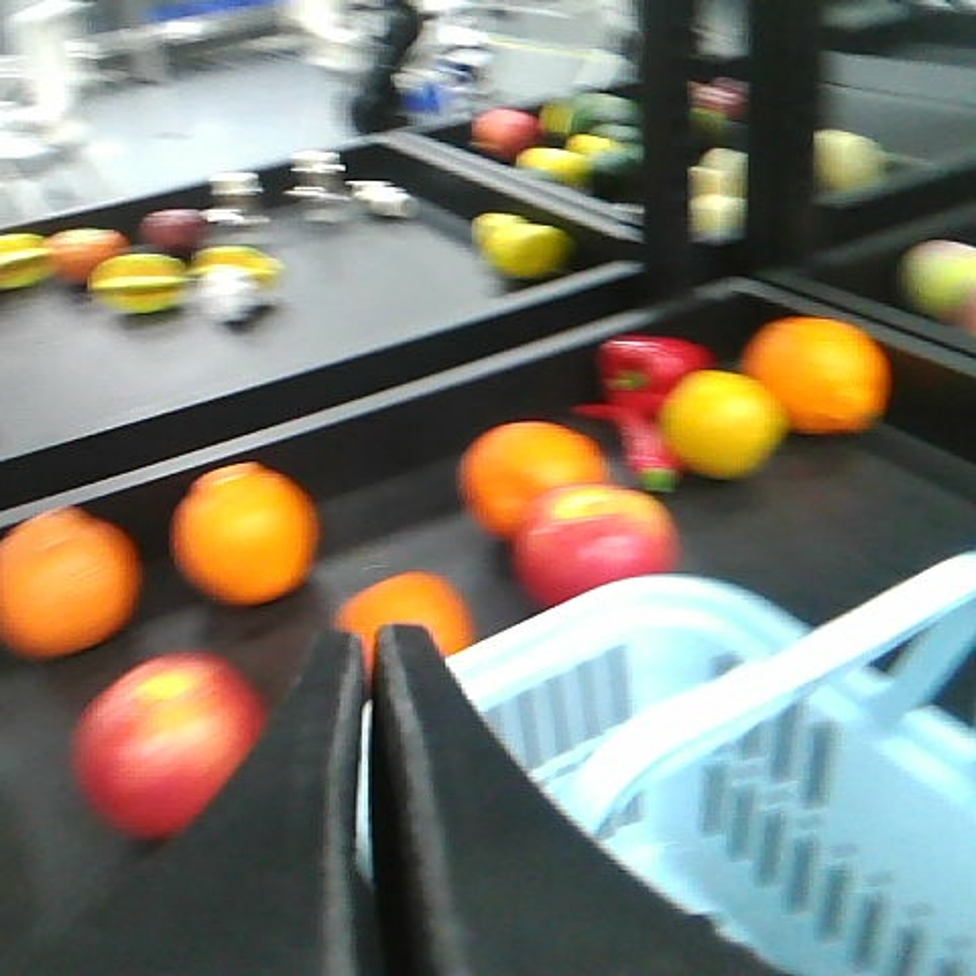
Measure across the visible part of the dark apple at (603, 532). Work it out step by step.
Actual size: about 9.9 cm
Edges: (514, 559), (668, 513)
Size in pixels = sqrt((668 - 514)^2 + (559 - 513)^2) = 161 px
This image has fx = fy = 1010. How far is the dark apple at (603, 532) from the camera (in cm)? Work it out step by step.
Distance = focal length * actual size / size in pixels = 1010 * 9.9 / 161 = 62.1 cm
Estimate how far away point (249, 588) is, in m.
0.691
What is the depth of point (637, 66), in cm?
85.0
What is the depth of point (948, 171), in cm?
109.3
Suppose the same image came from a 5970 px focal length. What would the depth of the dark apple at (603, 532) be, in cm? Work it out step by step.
Distance = focal length * actual size / size in pixels = 5970 * 9.9 / 161 = 367.1 cm
